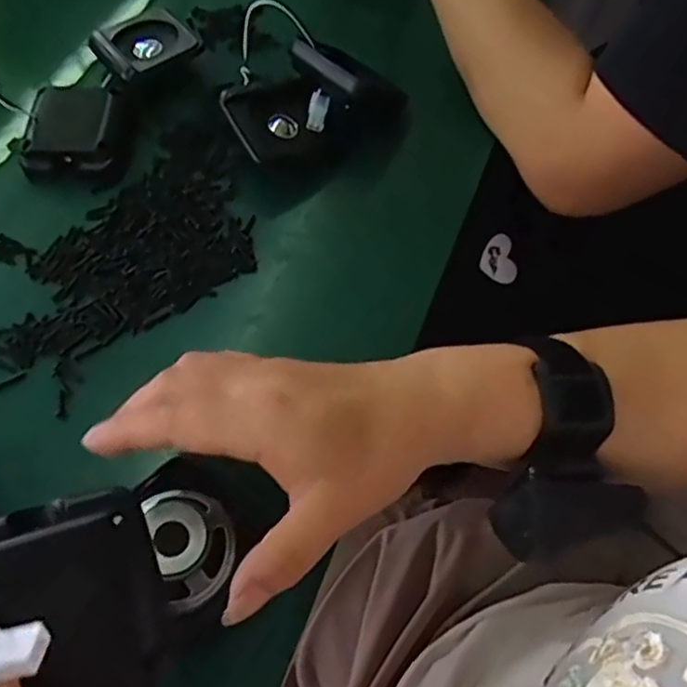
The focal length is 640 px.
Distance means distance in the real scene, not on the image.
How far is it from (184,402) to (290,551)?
0.235ft

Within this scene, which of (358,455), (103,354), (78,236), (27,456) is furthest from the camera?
(78,236)

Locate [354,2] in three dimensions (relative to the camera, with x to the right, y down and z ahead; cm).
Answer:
(1.0, -30.4, 57.1)

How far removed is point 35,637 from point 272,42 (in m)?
0.46

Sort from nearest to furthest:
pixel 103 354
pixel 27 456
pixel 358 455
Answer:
pixel 358 455, pixel 27 456, pixel 103 354

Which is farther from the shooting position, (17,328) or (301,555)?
(17,328)

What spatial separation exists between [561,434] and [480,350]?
0.05 m

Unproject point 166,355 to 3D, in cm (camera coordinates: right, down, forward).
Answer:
(-10.0, 0.7, 36.4)

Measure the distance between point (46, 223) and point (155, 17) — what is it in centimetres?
18.7

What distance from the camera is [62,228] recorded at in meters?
0.40

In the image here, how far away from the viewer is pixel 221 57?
0.49m

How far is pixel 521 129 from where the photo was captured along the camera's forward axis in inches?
16.47

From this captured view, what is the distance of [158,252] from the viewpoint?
384 mm

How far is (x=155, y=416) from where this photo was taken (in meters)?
0.26

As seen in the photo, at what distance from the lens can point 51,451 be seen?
0.33 meters

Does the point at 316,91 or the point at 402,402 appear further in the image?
the point at 316,91

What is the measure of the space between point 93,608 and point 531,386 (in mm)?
189

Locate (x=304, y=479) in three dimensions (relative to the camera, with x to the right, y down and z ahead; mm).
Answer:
(-15, 53, 250)

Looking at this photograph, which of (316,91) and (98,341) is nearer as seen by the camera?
(98,341)

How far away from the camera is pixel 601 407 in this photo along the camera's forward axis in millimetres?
282

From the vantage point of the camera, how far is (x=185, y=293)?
37.3 centimetres

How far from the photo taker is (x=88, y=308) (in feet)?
1.20

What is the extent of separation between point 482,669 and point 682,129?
17.60 inches
